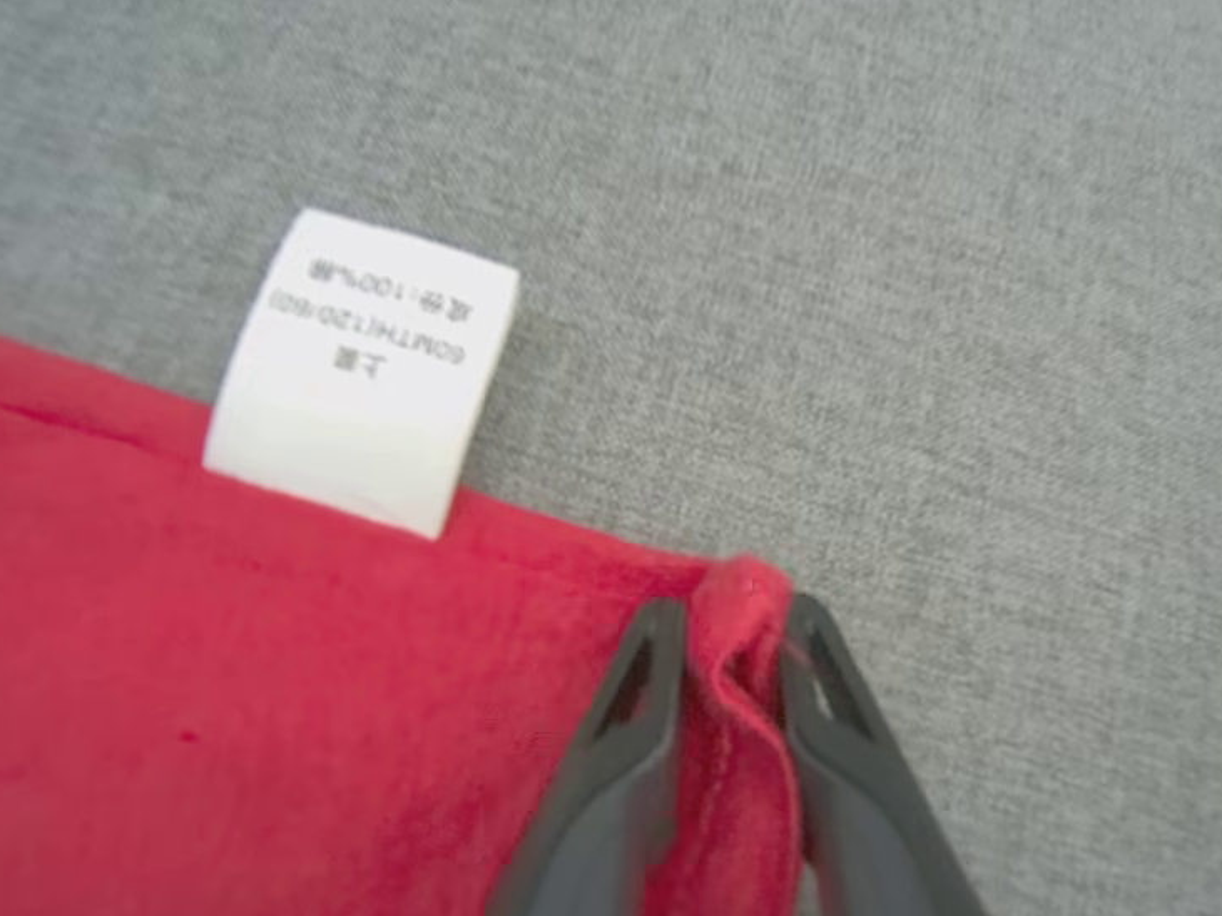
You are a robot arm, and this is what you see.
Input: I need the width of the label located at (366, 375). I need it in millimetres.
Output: 26 mm
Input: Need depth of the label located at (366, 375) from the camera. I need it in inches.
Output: 3.5 in
